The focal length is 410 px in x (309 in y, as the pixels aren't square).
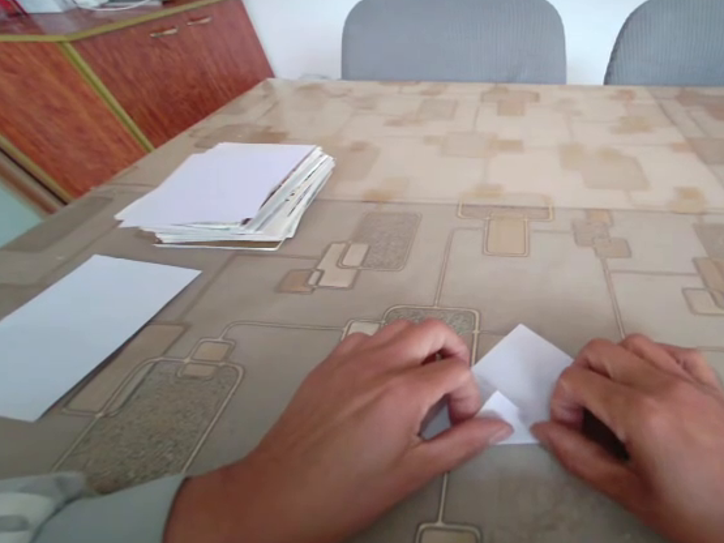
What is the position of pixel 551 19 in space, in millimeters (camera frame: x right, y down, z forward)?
(305, -562, 544)

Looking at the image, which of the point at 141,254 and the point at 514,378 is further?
the point at 141,254

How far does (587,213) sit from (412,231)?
16.4cm

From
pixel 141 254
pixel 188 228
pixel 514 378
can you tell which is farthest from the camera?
pixel 141 254

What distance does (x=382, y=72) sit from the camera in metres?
0.63

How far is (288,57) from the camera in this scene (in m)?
1.70

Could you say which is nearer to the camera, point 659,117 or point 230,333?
point 230,333

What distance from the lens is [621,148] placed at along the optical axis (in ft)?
1.31

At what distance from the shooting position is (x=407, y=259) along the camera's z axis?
1.133ft

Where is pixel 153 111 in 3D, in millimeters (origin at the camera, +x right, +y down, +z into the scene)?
(-581, -605, 1258)

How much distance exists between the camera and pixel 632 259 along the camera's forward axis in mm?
297

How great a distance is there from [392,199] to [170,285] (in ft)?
0.64

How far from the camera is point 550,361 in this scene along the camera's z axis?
0.26 meters

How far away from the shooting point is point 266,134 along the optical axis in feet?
1.79

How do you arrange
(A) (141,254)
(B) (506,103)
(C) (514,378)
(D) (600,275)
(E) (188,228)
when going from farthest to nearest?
(B) (506,103) → (A) (141,254) → (E) (188,228) → (D) (600,275) → (C) (514,378)

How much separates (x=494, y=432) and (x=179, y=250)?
0.31m

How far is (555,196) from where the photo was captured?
0.36 meters

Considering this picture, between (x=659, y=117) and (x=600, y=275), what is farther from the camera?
(x=659, y=117)

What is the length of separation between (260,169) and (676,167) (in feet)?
1.41

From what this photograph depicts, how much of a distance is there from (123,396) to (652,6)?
88.6 cm

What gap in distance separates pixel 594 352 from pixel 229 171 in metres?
0.36

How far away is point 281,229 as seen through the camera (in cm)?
38.0

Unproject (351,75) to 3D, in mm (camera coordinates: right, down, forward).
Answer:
(-29, -446, 666)
